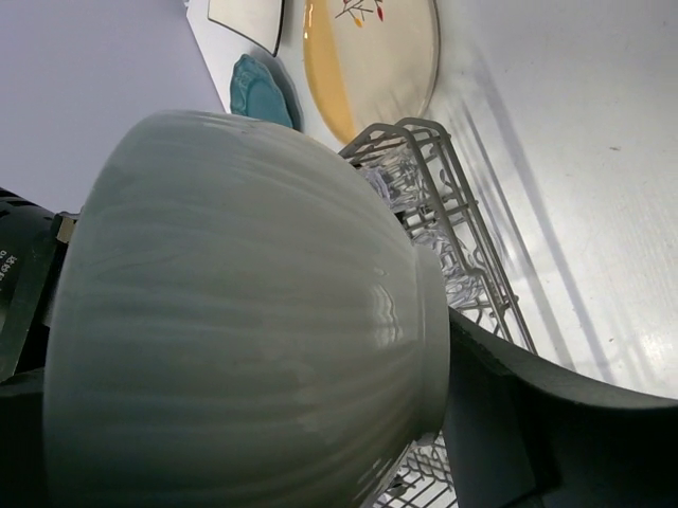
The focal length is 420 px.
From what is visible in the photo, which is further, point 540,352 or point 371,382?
point 540,352

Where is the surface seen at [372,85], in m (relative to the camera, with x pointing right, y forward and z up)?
(0.037, 0.435, 0.180)

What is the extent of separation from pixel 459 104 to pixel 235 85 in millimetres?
436

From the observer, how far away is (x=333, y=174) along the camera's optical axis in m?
0.089

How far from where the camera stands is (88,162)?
2.181 ft

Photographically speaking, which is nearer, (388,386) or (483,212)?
(388,386)

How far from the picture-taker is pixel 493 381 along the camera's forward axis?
0.084 meters

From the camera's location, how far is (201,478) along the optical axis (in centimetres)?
6.2

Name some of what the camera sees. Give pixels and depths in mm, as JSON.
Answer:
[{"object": "teal plate", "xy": [260, 89], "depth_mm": 631}, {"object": "bowl", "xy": [234, 319], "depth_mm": 65}]

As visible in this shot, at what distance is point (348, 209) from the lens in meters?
0.086

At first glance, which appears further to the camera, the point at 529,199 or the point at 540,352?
the point at 540,352

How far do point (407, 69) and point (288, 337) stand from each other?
0.381m

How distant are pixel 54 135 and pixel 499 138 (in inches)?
26.18

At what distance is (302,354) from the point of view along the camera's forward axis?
0.068 m

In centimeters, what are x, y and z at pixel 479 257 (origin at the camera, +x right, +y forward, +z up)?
(13.8, 40.2, -0.1)

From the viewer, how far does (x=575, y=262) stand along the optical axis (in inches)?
12.86

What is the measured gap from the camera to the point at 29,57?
0.655 metres

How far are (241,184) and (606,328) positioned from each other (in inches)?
13.64
